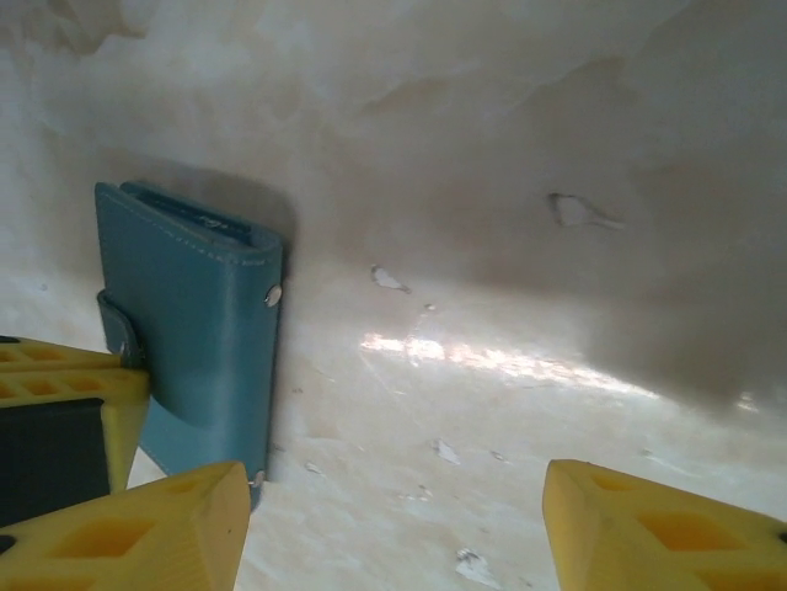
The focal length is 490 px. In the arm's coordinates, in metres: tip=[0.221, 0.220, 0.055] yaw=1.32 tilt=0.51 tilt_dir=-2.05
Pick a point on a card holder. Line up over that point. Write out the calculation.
Card holder: pixel (189, 298)
Where the gripper would land: (475, 380)
Gap right in the picture ≈ -0.079 m
Gap up in the picture ≈ 0.019 m
Picture right, in the arm's axes = (cos(yaw), sin(yaw)) = (cos(1.32), sin(1.32)) = (0.248, 0.969)
Picture up, in the arm's axes = (-sin(yaw), cos(yaw)) = (-0.969, 0.248)
Move = gap right × picture right + gap up × picture up = -0.079 × (0.248, 0.969) + 0.019 × (-0.969, 0.248) = (-0.038, -0.072) m
Target = tip + move = (0.221, 0.220) + (-0.038, -0.072) = (0.183, 0.148) m
Length of the move = √((-0.038)² + (-0.072)²) = 0.081 m
Lined up before moving (within 0.02 m)? 0.081 ≥ 0.02, so no
